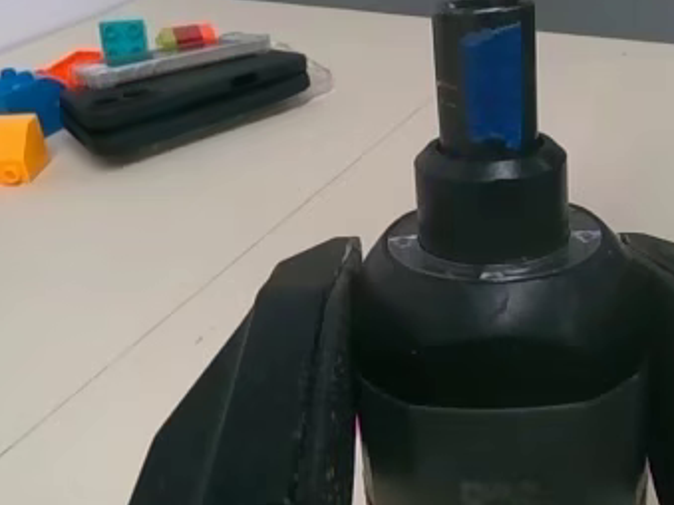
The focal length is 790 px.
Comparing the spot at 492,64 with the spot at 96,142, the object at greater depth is the spot at 96,142.
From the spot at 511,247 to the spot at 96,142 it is 17.1 in.
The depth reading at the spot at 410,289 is 3.1 in.
